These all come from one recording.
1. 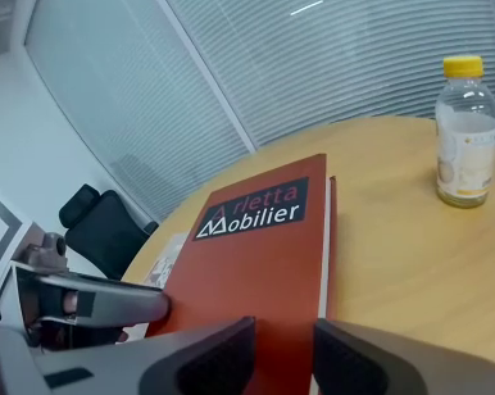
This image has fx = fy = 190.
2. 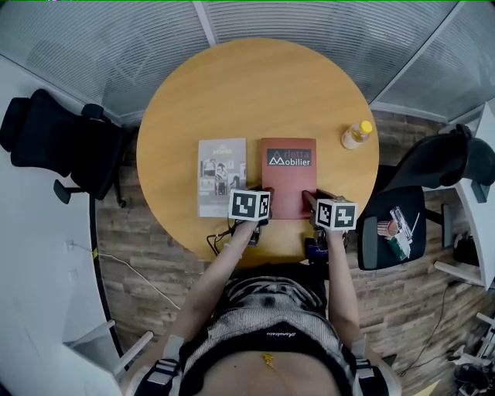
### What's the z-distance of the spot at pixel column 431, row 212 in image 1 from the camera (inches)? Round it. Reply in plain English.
From the lens, the spot at pixel column 431, row 212 in image 1 is about 7 inches away.

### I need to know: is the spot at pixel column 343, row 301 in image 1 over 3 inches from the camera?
yes

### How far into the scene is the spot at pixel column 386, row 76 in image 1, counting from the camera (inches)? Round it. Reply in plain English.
The spot at pixel column 386, row 76 in image 1 appears at a camera distance of 20 inches.

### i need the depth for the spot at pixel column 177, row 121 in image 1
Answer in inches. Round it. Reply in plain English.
The spot at pixel column 177, row 121 in image 1 appears at a camera distance of 36 inches.

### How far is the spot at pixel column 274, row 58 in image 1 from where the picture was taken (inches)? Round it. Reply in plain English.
The distance between the lens and the spot at pixel column 274, row 58 in image 1 is 25 inches.

